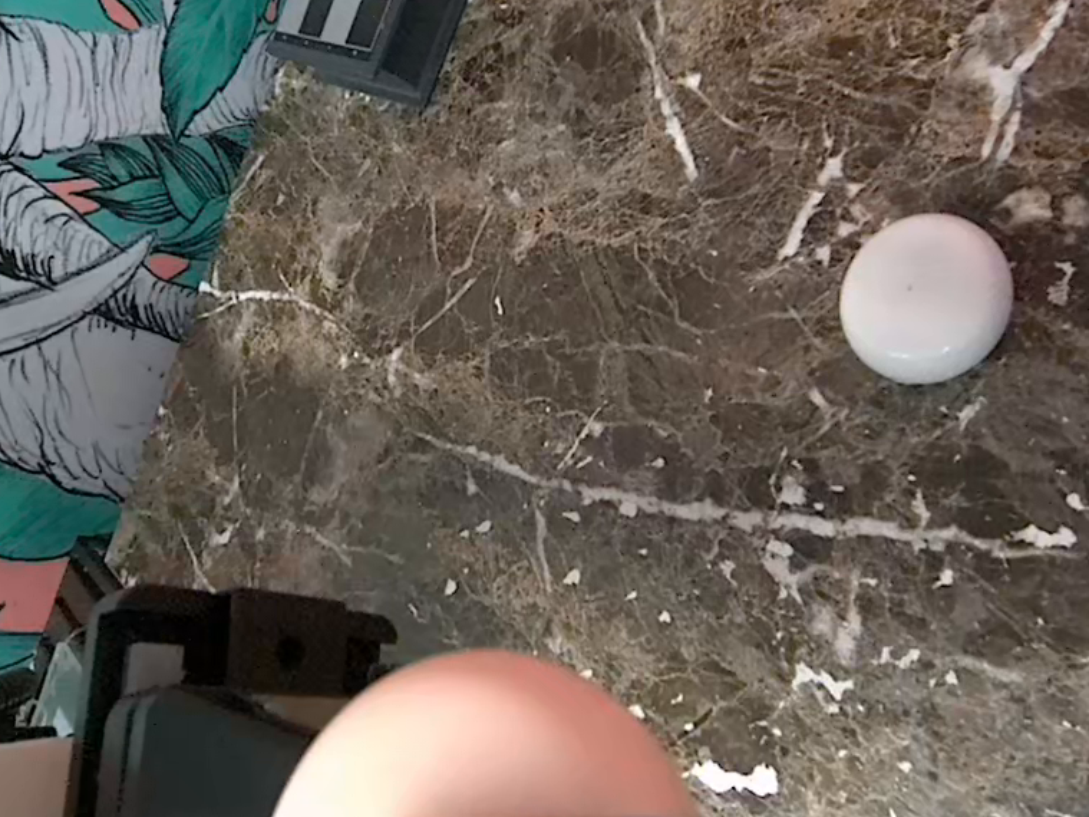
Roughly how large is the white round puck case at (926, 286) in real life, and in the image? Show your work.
Physical size ≈ 5.0 cm
Edge pixels: (926, 213), (926, 385)
Size in the image = 385 - 213 = 172 px
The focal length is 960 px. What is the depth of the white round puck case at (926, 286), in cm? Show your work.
Distance = focal length * physical size / size in the image = 960 * 5.0 / 172 = 27.9 cm
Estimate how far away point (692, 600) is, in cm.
34.8
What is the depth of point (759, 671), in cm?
32.5
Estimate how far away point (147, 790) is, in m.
0.148
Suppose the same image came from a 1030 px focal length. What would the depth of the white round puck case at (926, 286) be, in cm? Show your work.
Distance = focal length * physical size / size in the image = 1030 * 5.0 / 172 = 29.9 cm
